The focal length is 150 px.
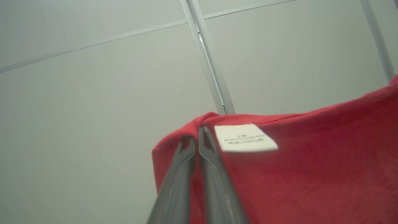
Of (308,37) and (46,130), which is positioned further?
(308,37)

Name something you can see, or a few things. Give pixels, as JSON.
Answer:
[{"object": "white label", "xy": [245, 137]}]

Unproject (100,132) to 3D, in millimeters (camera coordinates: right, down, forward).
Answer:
(-341, 84, 530)

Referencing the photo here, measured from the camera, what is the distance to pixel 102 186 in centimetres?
51.7

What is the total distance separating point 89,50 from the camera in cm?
54.8

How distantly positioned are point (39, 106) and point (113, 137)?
0.890 feet

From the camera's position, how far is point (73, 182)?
0.503 m

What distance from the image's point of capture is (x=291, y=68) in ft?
2.235

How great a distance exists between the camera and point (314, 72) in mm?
693

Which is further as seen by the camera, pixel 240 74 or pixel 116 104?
pixel 240 74

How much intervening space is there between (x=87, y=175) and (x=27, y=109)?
12.20 inches

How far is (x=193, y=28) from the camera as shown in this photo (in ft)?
1.997

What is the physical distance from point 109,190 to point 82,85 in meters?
0.375

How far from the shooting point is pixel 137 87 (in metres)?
0.561

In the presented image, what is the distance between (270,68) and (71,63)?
782mm

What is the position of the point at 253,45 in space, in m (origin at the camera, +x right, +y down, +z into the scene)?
(0.239, -0.274, 0.665)

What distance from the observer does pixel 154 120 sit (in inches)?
22.08

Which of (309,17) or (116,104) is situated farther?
(309,17)
